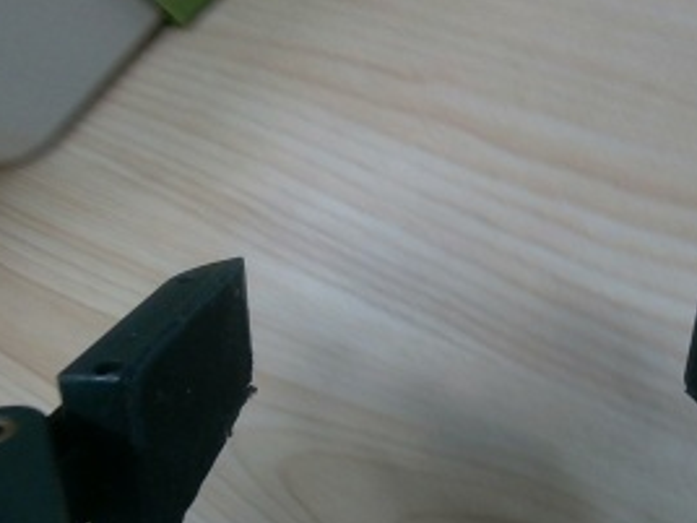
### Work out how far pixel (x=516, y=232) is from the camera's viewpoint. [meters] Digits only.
0.16

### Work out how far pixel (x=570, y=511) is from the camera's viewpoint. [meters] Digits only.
0.12

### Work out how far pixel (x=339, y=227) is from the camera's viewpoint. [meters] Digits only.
0.17

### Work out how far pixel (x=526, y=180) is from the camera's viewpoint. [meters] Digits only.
0.17

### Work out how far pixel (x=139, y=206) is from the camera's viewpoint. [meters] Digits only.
0.18

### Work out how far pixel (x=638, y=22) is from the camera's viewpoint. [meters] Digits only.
0.20

